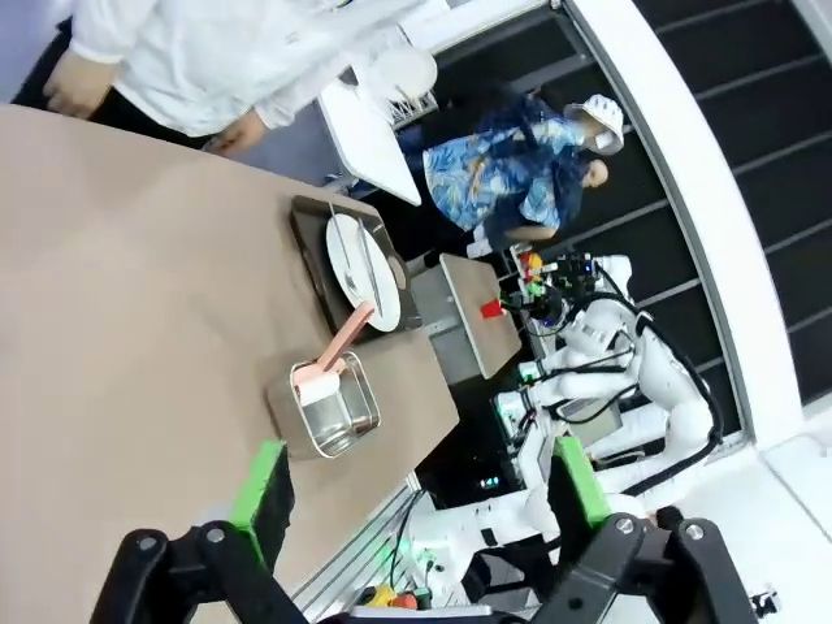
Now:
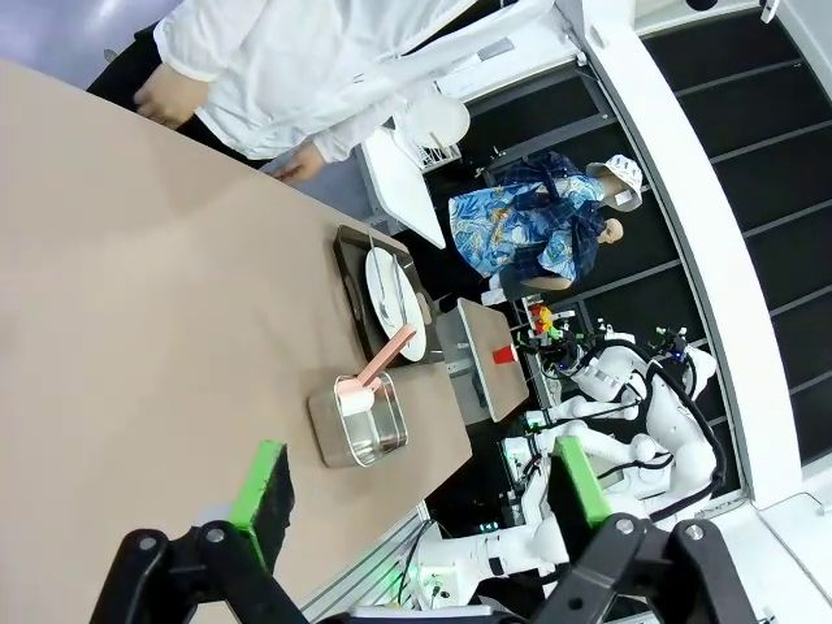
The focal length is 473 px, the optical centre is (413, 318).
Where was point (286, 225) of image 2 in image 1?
[233, 204]
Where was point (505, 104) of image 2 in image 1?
[479, 51]
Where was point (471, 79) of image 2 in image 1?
[440, 28]
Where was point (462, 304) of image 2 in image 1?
[445, 260]
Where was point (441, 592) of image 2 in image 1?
[435, 566]
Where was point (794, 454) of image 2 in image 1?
[794, 394]
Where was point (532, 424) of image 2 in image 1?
[526, 376]
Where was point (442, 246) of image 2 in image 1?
[418, 202]
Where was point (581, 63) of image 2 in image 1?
[555, 4]
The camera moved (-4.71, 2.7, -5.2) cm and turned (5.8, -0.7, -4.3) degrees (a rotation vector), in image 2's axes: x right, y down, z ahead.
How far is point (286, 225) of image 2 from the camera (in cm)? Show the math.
In image 1: (233, 204)
Lens distortion: too large to triangulate
Depth by eye ≈ 72.3 cm
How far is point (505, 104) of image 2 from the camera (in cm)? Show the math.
In image 1: (479, 51)
Lens distortion: too large to triangulate
Depth by eye ≈ 454.9 cm
